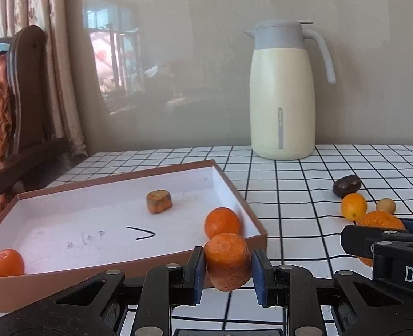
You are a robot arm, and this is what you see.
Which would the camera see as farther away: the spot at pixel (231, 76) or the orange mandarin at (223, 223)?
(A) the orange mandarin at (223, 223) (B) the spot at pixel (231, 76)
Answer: (B) the spot at pixel (231, 76)
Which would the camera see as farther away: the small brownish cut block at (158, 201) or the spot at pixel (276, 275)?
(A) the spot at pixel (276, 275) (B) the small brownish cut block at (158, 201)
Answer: (B) the small brownish cut block at (158, 201)
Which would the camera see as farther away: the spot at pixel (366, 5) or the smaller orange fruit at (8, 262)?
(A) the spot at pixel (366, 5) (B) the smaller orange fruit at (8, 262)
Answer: (A) the spot at pixel (366, 5)
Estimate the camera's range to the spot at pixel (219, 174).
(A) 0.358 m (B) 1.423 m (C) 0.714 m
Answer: (A) 0.358 m
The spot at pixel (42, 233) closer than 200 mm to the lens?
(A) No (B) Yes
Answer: (A) No
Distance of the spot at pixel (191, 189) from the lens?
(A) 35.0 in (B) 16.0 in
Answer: (B) 16.0 in
